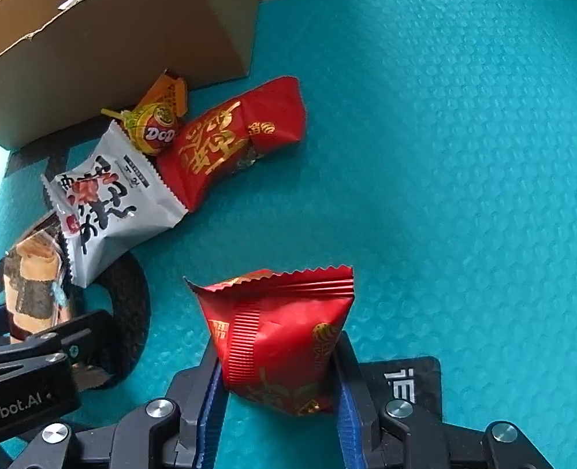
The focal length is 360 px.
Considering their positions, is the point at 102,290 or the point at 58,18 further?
the point at 102,290

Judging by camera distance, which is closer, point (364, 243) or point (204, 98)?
point (364, 243)

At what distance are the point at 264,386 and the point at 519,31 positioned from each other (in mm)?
222

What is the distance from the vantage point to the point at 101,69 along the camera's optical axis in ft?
0.529

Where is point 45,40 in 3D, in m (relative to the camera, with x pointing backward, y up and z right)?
(-0.127, 0.098, -0.120)

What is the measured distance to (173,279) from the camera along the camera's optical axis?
156 mm

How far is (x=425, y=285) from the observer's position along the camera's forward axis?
0.129 meters

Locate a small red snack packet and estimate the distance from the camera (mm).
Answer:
(280, 338), 87 mm

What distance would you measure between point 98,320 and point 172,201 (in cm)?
6.7

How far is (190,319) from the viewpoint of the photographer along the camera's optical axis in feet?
0.485

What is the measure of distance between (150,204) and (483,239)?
0.146m

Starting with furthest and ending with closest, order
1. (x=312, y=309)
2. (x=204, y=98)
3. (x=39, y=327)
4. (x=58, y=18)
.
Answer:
(x=204, y=98), (x=39, y=327), (x=58, y=18), (x=312, y=309)

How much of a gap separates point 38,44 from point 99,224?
103mm

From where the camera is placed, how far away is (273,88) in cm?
15.9

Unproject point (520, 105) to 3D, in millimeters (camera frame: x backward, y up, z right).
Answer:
(-140, 64, 114)

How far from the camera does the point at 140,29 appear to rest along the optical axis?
0.458 ft

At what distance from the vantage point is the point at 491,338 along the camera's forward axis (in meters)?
0.116

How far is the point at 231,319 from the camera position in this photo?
0.093m

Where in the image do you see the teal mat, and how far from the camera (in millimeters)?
(488, 176), 135 millimeters
